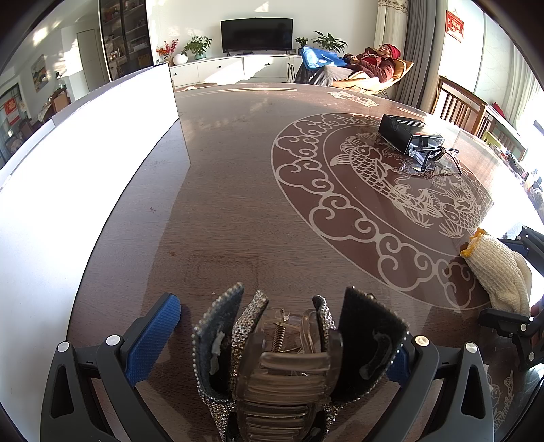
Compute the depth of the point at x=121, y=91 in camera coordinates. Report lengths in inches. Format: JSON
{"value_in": 5.1}
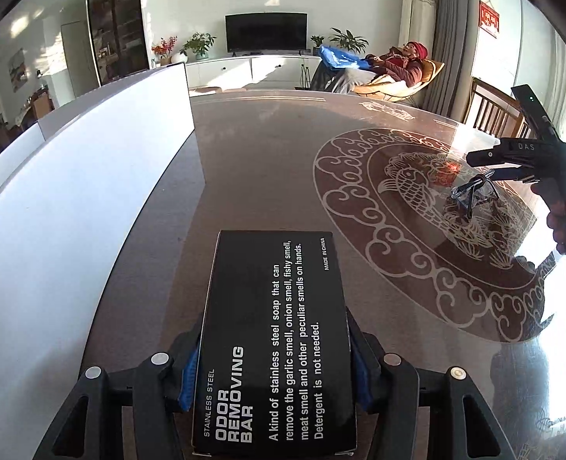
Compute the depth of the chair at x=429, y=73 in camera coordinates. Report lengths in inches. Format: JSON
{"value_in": 54.6}
